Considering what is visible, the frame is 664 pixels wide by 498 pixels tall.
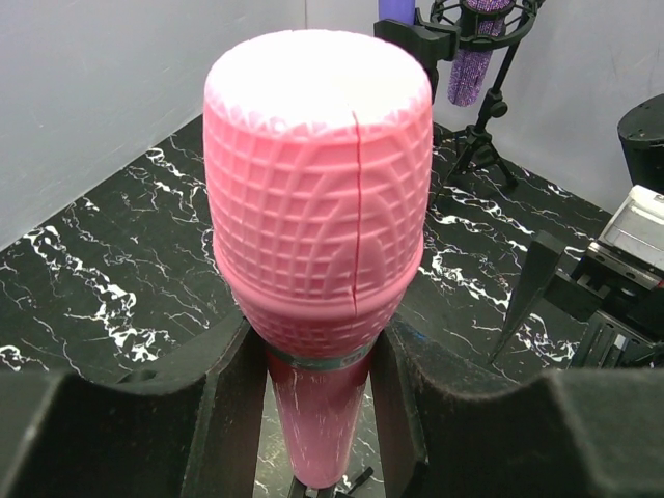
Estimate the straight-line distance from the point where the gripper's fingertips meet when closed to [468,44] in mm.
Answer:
343

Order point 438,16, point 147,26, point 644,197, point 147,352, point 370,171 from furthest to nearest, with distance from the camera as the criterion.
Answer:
point 147,26
point 147,352
point 438,16
point 644,197
point 370,171

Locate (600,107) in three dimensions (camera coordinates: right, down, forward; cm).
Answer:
(38.7, -20.4, 56.4)

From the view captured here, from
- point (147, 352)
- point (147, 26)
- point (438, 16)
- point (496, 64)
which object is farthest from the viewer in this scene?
point (496, 64)

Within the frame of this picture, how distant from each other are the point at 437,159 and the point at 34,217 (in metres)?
0.636

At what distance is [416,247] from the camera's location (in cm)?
8.0

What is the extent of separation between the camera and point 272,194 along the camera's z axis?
63 millimetres

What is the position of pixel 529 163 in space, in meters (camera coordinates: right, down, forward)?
(0.345, -0.150, 0.679)

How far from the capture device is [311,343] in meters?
0.089

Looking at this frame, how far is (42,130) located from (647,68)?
78.5 centimetres

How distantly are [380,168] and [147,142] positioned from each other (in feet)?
2.346

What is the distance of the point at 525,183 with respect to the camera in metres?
0.663

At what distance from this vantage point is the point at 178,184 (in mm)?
647

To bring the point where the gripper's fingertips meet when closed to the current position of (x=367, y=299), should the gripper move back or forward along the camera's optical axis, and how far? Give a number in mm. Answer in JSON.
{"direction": "back", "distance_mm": 72}

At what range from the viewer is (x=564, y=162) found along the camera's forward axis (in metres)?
0.649

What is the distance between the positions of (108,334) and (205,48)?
0.481 m

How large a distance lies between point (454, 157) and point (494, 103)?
17.3 cm

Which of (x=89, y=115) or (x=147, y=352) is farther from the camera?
(x=89, y=115)

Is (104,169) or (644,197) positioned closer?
(644,197)

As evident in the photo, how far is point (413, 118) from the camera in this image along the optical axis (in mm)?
61

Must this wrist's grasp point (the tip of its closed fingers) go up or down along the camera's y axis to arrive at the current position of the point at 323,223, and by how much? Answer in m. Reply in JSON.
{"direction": "up", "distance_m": 0.023}

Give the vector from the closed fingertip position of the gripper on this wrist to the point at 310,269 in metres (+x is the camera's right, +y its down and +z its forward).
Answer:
(0.000, -0.015, -0.079)

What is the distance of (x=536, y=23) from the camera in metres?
0.545

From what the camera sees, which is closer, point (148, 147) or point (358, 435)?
point (358, 435)

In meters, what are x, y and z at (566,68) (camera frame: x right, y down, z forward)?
(0.337, -0.255, 0.558)

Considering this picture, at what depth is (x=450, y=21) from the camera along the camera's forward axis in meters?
0.406

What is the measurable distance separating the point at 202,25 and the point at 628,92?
0.627 m
